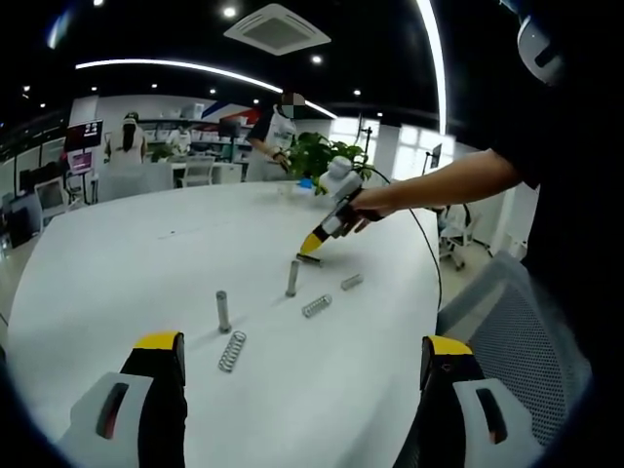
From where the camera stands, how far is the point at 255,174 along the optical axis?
1.47m

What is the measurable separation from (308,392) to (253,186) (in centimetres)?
118.1

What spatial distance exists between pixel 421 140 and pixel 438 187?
16.733ft

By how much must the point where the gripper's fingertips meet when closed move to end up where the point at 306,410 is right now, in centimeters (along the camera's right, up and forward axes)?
(-0.5, -9.9, 2.9)

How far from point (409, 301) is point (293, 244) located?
28.9cm

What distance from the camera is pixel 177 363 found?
0.229ft

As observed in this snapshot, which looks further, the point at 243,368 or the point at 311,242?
the point at 311,242

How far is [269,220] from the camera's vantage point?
627 mm

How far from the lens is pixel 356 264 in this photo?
1.447ft

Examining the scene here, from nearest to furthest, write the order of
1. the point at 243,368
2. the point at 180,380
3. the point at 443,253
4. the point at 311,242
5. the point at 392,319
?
the point at 180,380
the point at 243,368
the point at 392,319
the point at 311,242
the point at 443,253

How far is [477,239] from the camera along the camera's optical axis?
378.8 cm

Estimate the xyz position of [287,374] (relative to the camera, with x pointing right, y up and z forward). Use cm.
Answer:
(-2.2, -13.8, 18.1)

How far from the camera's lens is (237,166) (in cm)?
296.1

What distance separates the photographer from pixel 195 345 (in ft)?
0.61

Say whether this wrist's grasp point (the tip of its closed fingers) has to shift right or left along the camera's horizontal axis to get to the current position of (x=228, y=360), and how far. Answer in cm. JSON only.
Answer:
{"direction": "left", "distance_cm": 8.7}

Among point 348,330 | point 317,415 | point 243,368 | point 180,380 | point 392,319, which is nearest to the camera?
point 180,380

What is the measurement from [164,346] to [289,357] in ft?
0.53

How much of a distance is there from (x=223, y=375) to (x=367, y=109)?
5.61 metres

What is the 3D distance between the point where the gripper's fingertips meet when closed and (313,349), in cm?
12.5

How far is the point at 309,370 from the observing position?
0.629 feet

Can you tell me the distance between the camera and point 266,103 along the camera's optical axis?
15.401ft

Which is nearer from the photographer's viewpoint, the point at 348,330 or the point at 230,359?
the point at 230,359

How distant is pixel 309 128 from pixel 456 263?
519.9 centimetres

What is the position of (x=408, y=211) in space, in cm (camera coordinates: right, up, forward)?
(67.4, 20.4, 127.2)

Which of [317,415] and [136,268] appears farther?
[136,268]

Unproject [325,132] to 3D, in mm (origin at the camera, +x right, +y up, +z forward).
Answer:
(480, 3101, 5276)

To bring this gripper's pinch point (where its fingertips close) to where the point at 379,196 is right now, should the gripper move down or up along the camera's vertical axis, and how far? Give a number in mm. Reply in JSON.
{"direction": "up", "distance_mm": 139}
